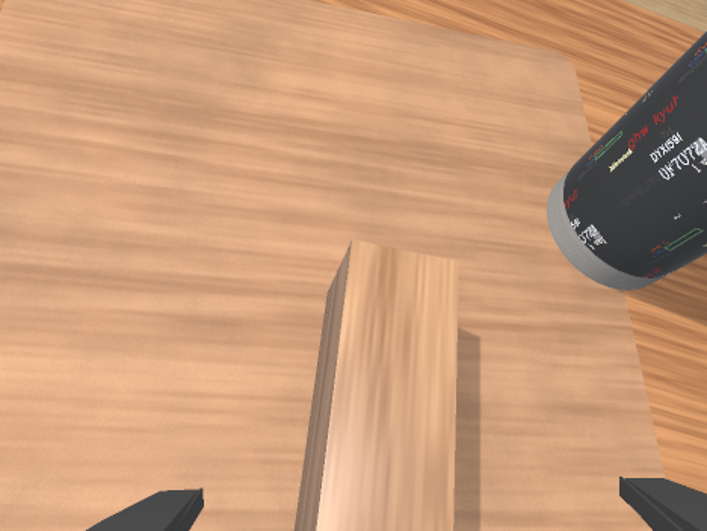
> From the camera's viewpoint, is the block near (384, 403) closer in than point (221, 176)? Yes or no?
Yes.
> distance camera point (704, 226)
About 20.3 cm.
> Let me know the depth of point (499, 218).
About 25.9 cm.
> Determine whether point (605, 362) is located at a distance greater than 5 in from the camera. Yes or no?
Yes.
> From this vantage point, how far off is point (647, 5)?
About 148.6 cm.
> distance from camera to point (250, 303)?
About 21.5 cm.
